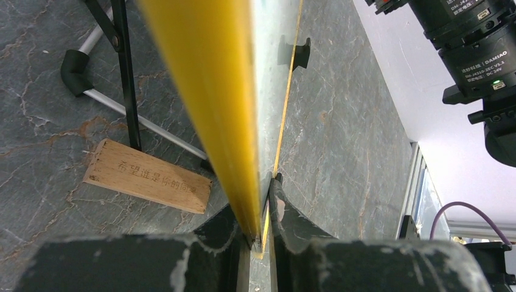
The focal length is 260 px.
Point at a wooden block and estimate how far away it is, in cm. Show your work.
Pixel: (124, 170)
Opposite edges: (92, 159), (208, 194)
Size in the image = √((208 - 92)² + (194 - 159)²) = 121 px
Physical size ≈ 7.4 cm
Depth = focal length · physical size / size in the image = 260 · 7.4 / 121 = 15.9 cm
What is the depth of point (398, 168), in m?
0.510
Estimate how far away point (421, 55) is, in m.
0.493
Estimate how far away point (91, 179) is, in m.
0.139
